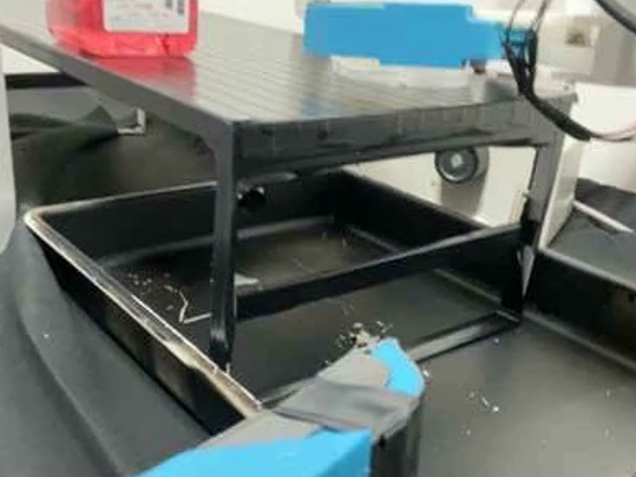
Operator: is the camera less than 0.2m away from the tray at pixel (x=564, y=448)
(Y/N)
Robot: N
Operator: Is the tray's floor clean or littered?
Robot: Littered with small bits
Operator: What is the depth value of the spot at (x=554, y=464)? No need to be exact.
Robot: around 0.35m
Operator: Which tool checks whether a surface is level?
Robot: A spirit level
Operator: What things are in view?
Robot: Black raised stand, black tray, red container, blue object, wires, dark cloth, debris, gripper
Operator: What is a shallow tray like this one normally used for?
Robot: It is used to hold things or catch spills and debris.
